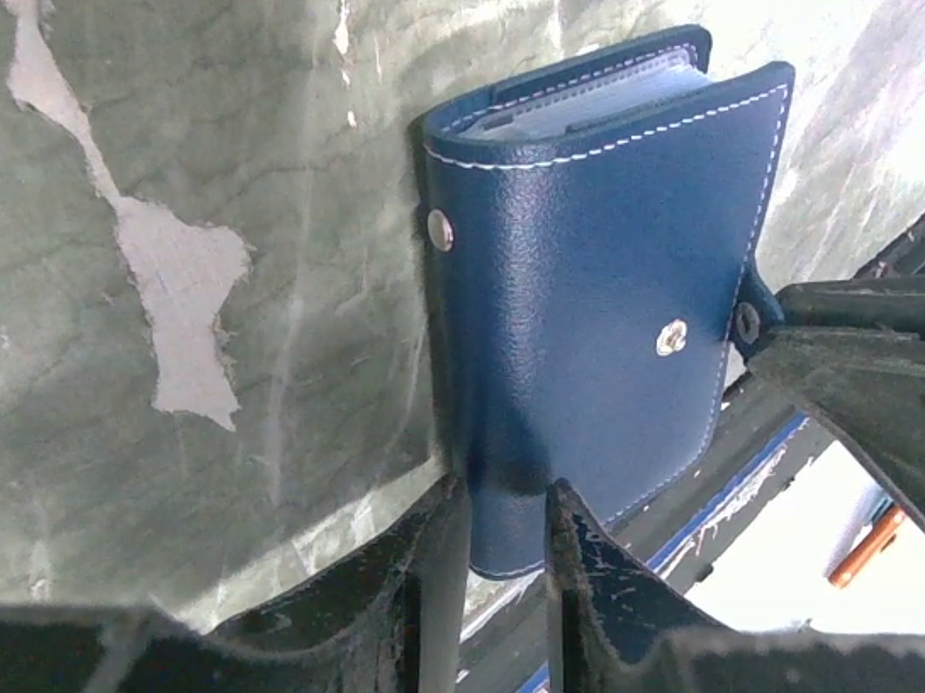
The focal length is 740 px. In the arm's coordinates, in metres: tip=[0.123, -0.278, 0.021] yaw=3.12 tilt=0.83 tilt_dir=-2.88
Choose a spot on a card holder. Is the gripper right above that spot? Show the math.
Card holder: at (605, 158)
Going straight down, the gripper lands at: (501, 484)
Offset right in the image ≈ 0.019 m
Offset up in the image ≈ 0.064 m
Image right, in the arm's axes = (cos(yaw), sin(yaw)) = (cos(3.12), sin(3.12)) = (-1.000, 0.022)
Image up, in the arm's axes = (-sin(yaw), cos(yaw)) = (-0.022, -1.000)
Move = offset right * image right + offset up * image up = 0.019 * (-1.000, 0.022) + 0.064 * (-0.022, -1.000) = (-0.020, -0.064) m
Goal = tip + move = (0.123, -0.278) + (-0.020, -0.064) = (0.103, -0.342) m
Distance to move = sqrt((-0.020)^2 + (-0.064)^2) = 0.067 m
Lined up (within 0.02 m)? 0.067 >= 0.02, so no
